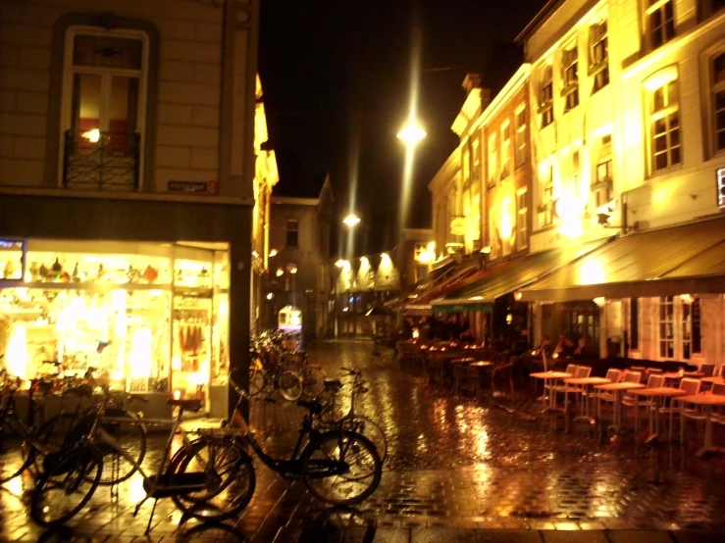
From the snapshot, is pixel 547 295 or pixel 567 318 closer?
pixel 547 295

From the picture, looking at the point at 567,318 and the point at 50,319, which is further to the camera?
the point at 567,318

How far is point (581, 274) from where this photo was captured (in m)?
12.3

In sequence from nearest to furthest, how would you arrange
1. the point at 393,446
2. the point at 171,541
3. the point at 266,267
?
the point at 171,541 → the point at 393,446 → the point at 266,267

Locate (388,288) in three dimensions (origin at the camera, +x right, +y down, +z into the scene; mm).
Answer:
(1745, 1175, 48531)

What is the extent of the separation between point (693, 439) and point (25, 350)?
10214mm

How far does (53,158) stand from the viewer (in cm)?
1101

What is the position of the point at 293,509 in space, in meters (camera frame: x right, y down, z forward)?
(-0.66, 2.30, 6.86)

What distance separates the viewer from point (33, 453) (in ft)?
26.4

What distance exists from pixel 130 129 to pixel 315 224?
3390cm

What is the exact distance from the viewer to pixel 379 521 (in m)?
6.40

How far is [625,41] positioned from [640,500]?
1049 centimetres

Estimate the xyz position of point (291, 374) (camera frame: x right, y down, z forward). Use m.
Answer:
(-1.55, 2.28, 15.60)

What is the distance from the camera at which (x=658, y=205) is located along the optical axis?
42.7 ft

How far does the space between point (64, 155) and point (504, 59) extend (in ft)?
59.4

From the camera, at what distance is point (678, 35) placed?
40.6 feet

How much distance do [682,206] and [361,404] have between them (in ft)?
23.3

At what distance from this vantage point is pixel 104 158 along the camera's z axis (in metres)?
11.2

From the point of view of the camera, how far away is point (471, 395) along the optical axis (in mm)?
15812

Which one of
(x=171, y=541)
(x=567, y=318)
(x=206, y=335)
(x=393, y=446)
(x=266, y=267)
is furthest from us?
(x=266, y=267)

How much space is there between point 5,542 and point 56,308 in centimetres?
600

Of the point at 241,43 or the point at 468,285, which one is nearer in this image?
the point at 241,43

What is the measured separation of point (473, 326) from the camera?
26625mm
